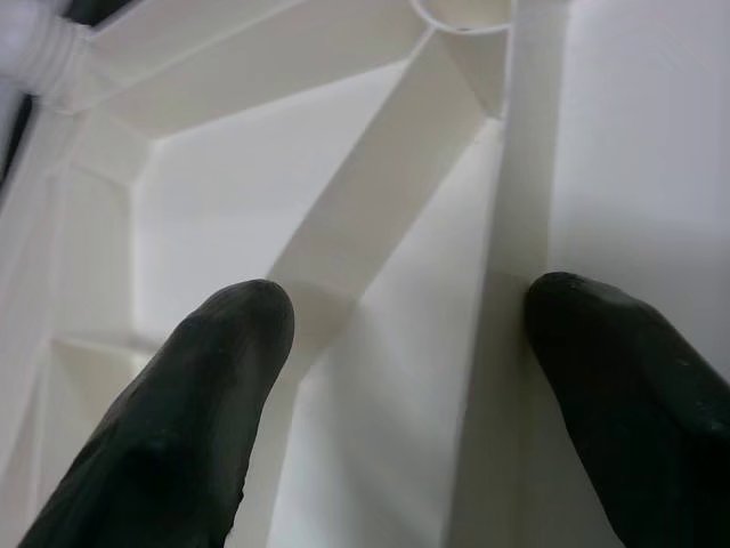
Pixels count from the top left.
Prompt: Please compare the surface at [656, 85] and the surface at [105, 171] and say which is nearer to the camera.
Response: the surface at [656, 85]

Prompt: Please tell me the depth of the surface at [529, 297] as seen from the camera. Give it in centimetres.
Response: 9.3 cm

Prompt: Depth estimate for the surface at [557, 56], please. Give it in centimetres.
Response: 10.8 cm

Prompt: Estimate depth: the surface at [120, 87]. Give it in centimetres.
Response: 20.2 cm

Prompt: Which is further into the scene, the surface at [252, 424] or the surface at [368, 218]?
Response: the surface at [368, 218]

